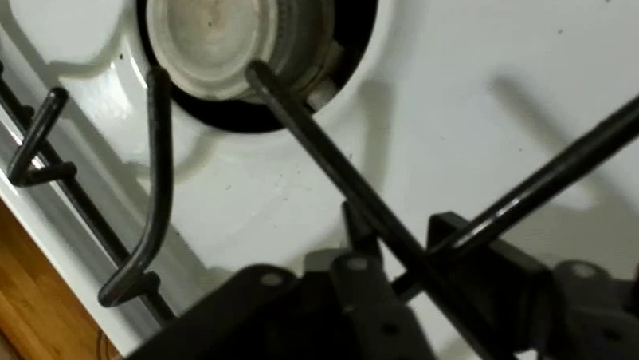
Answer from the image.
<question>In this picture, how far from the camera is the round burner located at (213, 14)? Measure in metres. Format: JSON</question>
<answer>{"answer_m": 0.213}</answer>
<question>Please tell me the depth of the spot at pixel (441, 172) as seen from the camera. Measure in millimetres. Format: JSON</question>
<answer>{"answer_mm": 210}</answer>
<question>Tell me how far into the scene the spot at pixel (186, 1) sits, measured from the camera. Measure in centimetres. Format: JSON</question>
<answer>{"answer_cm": 21.6}</answer>
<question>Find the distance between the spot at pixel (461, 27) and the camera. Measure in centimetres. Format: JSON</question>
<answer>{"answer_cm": 20.1}</answer>
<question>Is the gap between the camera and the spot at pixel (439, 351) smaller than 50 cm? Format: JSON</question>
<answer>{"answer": true}</answer>
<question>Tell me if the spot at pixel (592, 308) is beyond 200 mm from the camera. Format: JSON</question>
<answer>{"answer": false}</answer>
